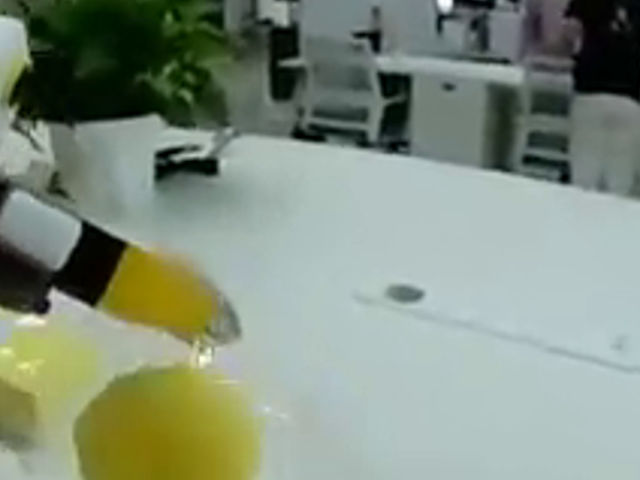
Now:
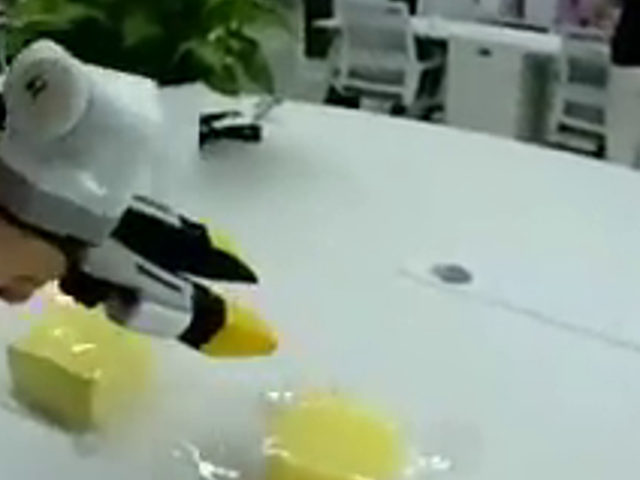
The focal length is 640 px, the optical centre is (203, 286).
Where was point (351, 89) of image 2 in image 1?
[316, 127]
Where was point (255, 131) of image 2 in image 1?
[212, 164]
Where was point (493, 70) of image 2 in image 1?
[457, 104]
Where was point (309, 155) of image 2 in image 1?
[267, 186]
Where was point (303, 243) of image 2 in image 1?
[259, 268]
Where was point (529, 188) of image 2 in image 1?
[488, 211]
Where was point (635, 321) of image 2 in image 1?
[595, 332]
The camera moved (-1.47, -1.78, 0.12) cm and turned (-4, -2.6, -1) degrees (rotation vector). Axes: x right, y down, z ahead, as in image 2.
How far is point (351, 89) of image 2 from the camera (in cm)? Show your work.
In image 1: (316, 127)
Lens distortion: too large to triangulate
Estimated depth ≈ 336.7 cm
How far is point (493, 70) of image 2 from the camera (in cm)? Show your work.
In image 1: (457, 104)
Lens distortion: too large to triangulate
Estimated depth ≈ 281.3 cm
